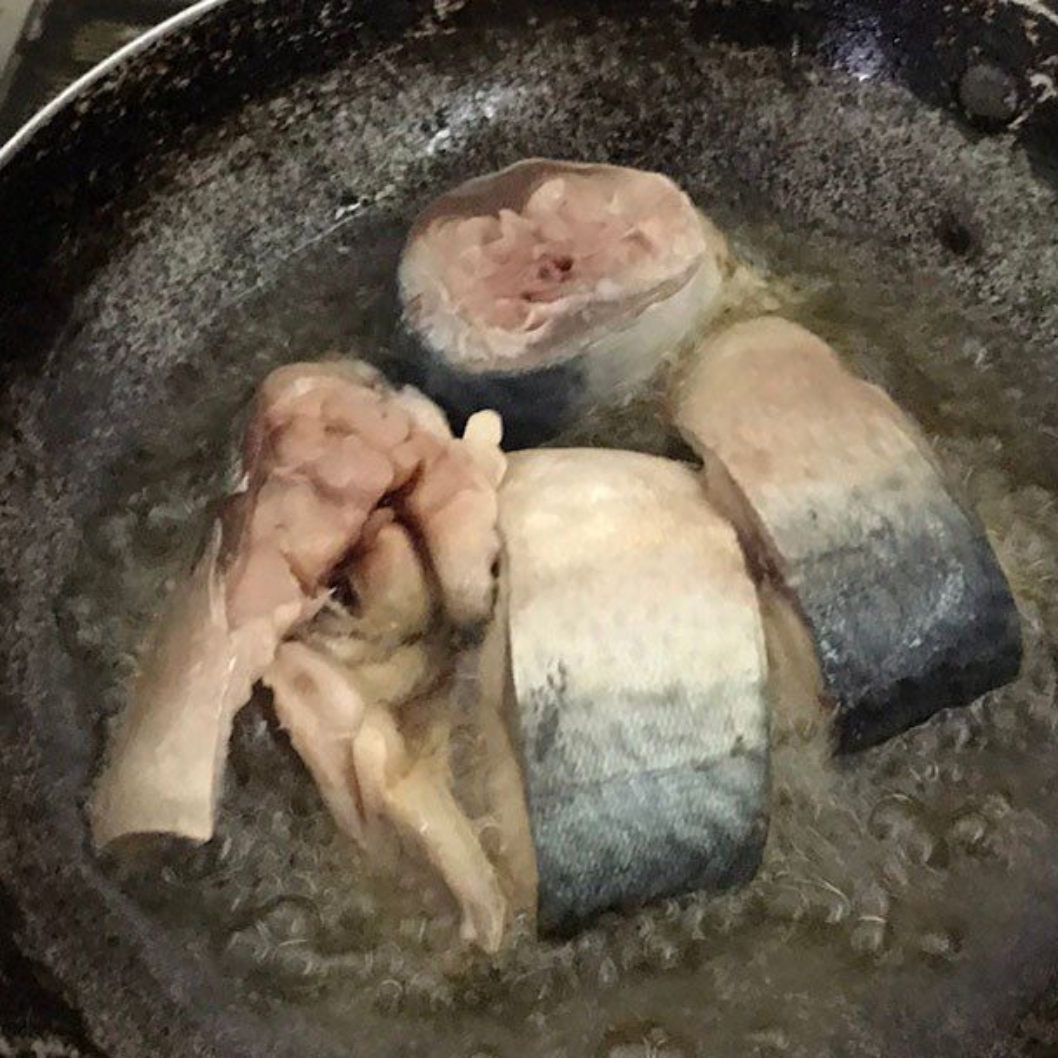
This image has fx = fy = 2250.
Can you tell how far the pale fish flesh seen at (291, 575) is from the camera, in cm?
42.9 cm.
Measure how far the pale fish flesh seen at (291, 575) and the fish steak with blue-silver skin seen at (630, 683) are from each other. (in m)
0.069 m.
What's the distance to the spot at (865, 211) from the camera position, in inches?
19.7 in.
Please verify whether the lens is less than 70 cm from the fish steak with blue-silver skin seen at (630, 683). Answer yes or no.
Yes.
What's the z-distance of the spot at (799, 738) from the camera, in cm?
44.1 cm.
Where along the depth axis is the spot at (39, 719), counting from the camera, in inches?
17.6 in.
